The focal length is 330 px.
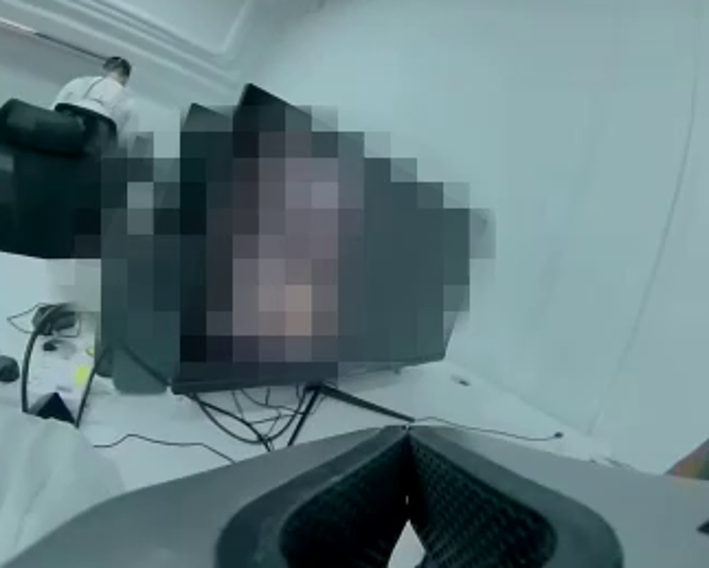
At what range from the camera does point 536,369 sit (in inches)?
38.05

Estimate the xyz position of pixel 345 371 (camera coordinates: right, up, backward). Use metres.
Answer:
(-0.017, -0.155, -0.577)

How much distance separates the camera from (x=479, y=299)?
1.14 metres

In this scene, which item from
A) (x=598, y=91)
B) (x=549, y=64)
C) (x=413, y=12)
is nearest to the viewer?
(x=598, y=91)

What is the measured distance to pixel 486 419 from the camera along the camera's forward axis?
77.8cm

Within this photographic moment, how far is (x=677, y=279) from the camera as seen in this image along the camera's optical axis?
2.286 feet

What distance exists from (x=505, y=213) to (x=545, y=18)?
3.022 ft

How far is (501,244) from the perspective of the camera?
110.6cm

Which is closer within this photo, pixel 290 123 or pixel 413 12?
pixel 290 123

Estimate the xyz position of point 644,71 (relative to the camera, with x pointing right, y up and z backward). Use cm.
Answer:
(98.6, 74.0, -75.5)

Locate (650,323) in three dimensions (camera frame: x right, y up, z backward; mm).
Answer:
(855, -128, -742)

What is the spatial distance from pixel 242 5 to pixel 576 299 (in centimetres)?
339.1

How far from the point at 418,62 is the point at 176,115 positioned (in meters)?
2.40

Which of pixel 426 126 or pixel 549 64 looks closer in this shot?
pixel 549 64

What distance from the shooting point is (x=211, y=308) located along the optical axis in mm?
380

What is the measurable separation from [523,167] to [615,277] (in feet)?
1.69

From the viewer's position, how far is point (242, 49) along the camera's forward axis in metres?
2.63

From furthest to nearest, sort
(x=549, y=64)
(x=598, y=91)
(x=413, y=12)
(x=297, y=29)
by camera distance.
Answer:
(x=297, y=29), (x=413, y=12), (x=549, y=64), (x=598, y=91)

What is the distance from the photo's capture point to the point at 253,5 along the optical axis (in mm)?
2394

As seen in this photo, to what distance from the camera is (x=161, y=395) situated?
491mm

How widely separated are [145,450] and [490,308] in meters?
1.05

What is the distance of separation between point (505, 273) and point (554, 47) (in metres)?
0.96

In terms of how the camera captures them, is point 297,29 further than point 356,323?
Yes
